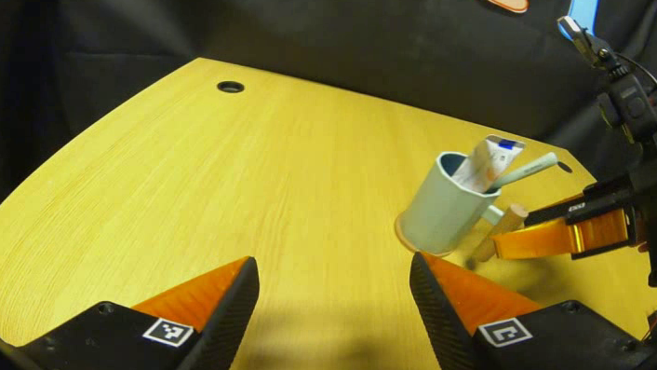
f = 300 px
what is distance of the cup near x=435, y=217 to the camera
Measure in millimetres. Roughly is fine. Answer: 287 mm
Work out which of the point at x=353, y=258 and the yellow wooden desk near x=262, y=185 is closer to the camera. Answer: the point at x=353, y=258
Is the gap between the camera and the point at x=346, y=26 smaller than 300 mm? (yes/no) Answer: no
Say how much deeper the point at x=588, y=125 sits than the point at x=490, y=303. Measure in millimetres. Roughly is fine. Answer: 543 mm
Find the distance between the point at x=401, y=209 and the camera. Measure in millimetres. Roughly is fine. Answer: 364 mm
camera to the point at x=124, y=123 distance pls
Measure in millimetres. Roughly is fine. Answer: 344 mm
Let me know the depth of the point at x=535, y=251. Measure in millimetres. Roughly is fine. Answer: 203 mm
